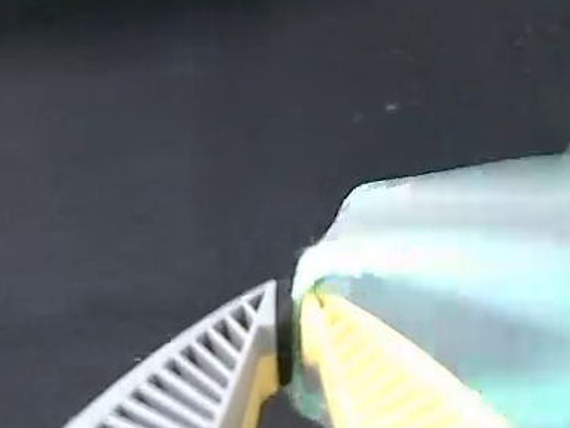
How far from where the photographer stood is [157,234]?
1.314 ft

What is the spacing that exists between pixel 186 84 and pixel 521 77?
22.3 cm

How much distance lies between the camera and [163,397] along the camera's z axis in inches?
4.05

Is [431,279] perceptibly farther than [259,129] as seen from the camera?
No

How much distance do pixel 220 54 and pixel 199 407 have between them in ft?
1.312

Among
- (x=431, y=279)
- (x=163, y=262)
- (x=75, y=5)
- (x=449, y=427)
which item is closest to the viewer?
(x=449, y=427)

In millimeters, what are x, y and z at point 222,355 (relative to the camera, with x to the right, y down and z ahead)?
(-11, 24, 118)

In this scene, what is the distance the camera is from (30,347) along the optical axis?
38.3cm

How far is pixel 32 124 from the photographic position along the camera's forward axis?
0.497m

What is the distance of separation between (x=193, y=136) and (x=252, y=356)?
1.091ft

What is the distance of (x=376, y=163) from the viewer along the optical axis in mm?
376

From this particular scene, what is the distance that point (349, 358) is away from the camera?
4.58 inches

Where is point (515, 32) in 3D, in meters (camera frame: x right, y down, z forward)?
(0.139, -0.110, 0.398)

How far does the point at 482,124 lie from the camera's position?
0.367 metres

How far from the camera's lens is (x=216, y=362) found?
0.112 m

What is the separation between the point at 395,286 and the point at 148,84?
36.7 cm

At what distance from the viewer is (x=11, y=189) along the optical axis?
1.527ft

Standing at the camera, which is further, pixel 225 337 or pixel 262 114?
pixel 262 114

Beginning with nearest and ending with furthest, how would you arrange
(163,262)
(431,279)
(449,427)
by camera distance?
(449,427) → (431,279) → (163,262)

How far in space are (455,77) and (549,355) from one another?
0.902 feet

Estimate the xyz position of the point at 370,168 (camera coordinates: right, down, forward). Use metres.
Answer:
(0.048, -0.026, 0.375)

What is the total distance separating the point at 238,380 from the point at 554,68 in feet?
1.073

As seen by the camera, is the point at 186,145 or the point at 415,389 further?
the point at 186,145
